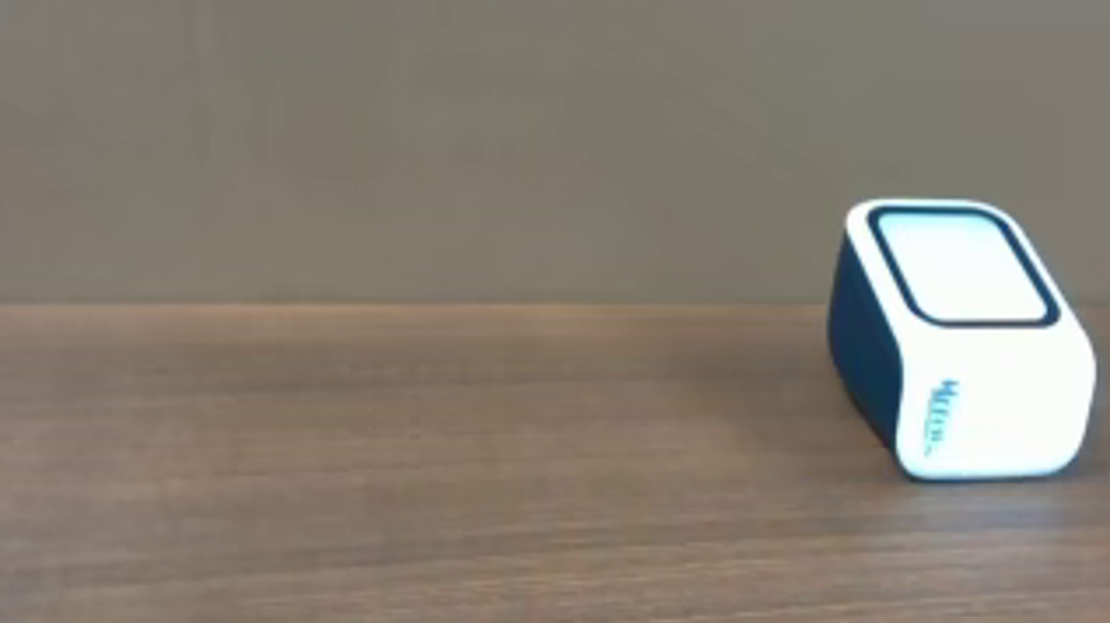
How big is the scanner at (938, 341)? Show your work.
Real size ≈ 11.7 cm
Endpoints: (828, 341), (1090, 341)
Size in the image = 1090 - 828 = 262 px
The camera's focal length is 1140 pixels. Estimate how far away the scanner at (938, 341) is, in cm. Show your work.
Depth = focal length × real size / size in the image = 1140 × 11.7 / 262 = 50.9 cm
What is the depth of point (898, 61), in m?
0.591
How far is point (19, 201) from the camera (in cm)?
56.5
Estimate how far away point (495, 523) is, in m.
0.441
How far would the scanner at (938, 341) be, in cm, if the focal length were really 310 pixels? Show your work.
Depth = focal length × real size / size in the image = 310 × 11.7 / 262 = 13.8 cm
